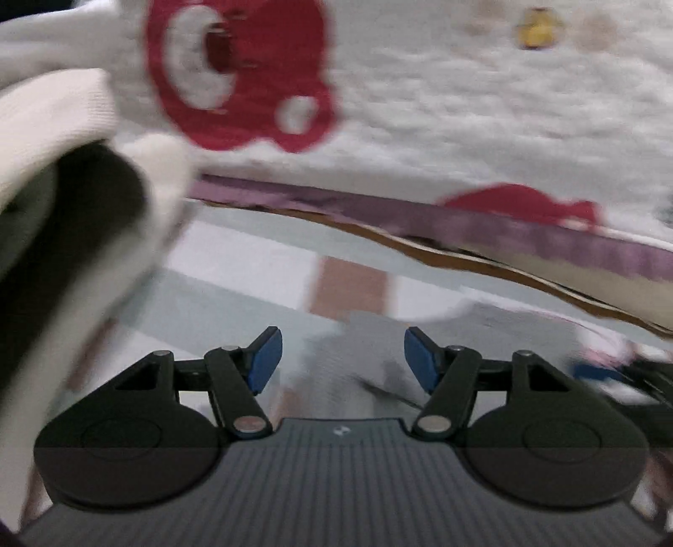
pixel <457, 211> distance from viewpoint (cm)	29.7
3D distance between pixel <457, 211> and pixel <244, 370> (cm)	26.2
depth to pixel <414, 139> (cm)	25.7
